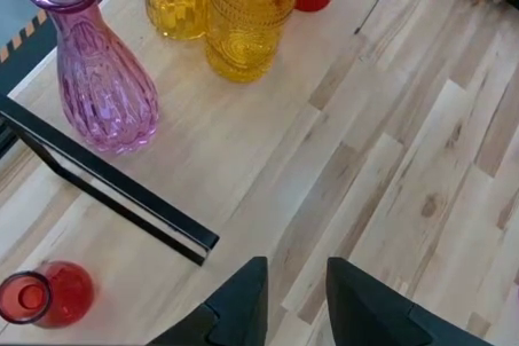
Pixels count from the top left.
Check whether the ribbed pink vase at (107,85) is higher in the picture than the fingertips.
Yes.
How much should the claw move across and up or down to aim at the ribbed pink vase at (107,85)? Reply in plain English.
Needs 11.3 cm to the left and 5.0 cm up to point at the ribbed pink vase at (107,85).
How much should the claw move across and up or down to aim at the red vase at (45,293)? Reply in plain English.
Needs 19.9 cm to the left and 11.8 cm down to point at the red vase at (45,293).
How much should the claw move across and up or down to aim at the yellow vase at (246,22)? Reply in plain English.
Needs 2.6 cm to the left and 9.0 cm up to point at the yellow vase at (246,22).
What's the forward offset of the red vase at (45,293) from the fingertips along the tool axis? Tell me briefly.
I'd say 17.1 cm.
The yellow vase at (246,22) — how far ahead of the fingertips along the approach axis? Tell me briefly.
Roughly 18.9 cm.
